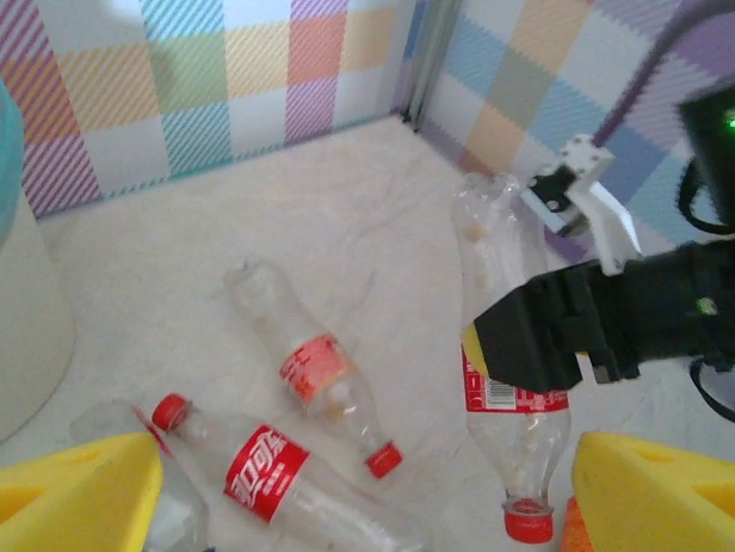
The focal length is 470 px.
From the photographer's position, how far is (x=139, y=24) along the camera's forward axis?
46.9 cm

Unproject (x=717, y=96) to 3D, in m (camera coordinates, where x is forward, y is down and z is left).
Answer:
(0.188, -0.072, -0.141)

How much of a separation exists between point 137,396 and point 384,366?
0.237 m

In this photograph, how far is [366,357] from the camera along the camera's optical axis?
0.491 m

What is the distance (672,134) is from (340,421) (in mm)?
495

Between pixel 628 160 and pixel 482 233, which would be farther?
pixel 628 160

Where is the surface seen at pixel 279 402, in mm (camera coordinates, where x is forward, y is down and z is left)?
(444, 120, 83)

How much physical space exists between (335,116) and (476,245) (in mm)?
495

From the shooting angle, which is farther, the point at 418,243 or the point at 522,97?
the point at 522,97

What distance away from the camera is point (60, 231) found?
1.698 feet

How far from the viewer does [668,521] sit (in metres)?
0.066

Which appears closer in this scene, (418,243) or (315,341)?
(315,341)

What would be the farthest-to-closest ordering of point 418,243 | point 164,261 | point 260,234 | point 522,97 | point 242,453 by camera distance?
point 522,97 > point 418,243 > point 260,234 > point 164,261 > point 242,453

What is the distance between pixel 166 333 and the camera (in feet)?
1.525

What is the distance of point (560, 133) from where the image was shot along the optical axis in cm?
64.9

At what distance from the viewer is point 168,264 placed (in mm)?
516

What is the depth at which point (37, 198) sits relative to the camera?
52.4 cm

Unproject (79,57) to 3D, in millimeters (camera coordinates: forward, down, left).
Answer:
(456, -215, 284)

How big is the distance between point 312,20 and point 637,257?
0.508 m

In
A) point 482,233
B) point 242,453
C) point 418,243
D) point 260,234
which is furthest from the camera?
point 418,243

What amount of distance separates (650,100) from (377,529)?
0.548 metres

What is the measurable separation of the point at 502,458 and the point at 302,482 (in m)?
0.149

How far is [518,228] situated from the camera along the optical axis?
1.006 ft
